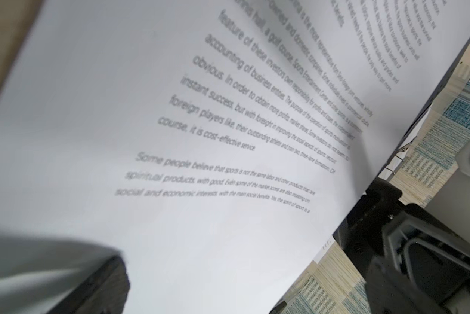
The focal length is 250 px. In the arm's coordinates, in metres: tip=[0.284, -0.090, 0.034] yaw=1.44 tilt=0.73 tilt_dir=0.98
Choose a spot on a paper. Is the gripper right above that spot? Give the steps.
Paper: pixel (240, 49)
Spot straight below the gripper: (207, 216)
Gap right in the picture ≈ 0.018 m
Gap up in the picture ≈ 0.069 m
Picture right, in the arm's axes = (cos(yaw), sin(yaw)) = (cos(1.44), sin(1.44)) = (0.130, 0.991)
Picture up, in the arm's axes = (-sin(yaw), cos(yaw)) = (-0.991, 0.130)
Move = gap right * picture right + gap up * picture up = 0.018 * (0.130, 0.991) + 0.069 * (-0.991, 0.130) = (-0.066, 0.027) m
Goal = tip + move = (0.284, -0.090) + (-0.066, 0.027) = (0.218, -0.063) m
Distance to move = sqrt((-0.066)^2 + 0.027^2) = 0.071 m
Lined up (within 0.02 m)? 0.071 >= 0.02, so no
